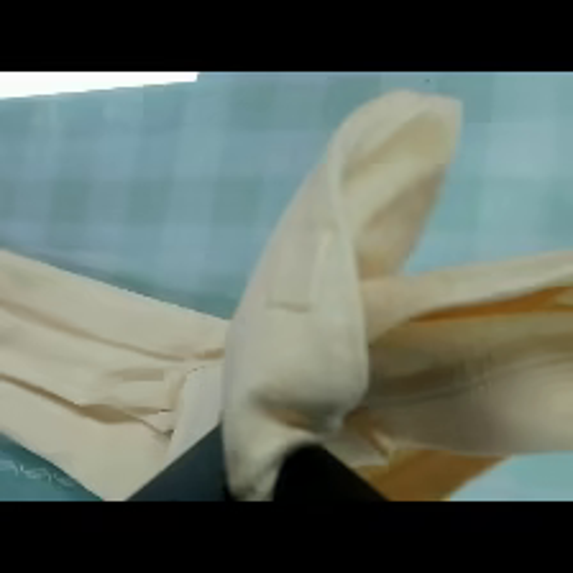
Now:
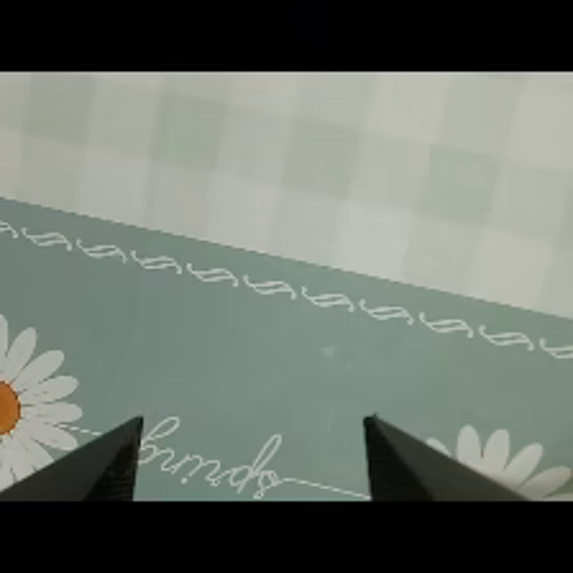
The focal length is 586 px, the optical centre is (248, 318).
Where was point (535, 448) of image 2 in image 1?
out of view
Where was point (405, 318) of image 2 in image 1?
out of view
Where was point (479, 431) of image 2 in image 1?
out of view
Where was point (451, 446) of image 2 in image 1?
out of view
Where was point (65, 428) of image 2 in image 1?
out of view
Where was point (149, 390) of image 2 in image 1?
out of view
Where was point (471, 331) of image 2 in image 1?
out of view
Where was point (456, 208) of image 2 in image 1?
out of view
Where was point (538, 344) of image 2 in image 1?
out of view
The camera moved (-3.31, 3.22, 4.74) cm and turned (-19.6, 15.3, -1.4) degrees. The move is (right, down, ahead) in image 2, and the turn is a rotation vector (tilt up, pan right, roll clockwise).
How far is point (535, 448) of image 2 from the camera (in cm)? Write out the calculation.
Same point in image 1: out of view, so can't triangulate
Estimated depth ≈ 36.4 cm
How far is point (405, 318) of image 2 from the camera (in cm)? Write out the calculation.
Same point in image 1: out of view, so can't triangulate
Estimated depth ≈ 35.9 cm
